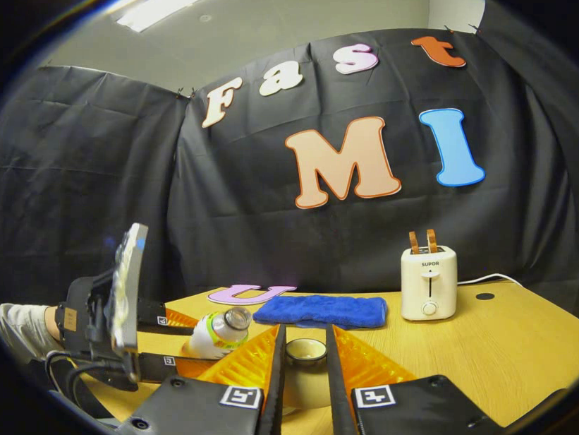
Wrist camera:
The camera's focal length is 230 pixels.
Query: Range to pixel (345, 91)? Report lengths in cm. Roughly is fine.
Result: 79cm or so.
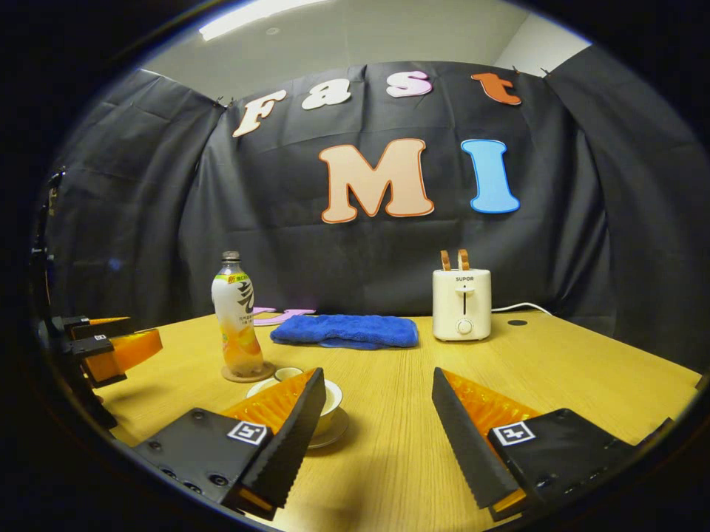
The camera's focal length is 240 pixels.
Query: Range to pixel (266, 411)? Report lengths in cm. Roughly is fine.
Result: 9cm or so.
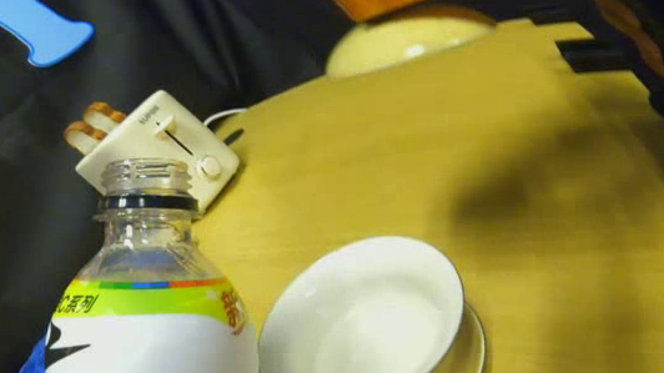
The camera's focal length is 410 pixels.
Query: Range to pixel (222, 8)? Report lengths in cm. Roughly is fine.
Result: 94cm or so.
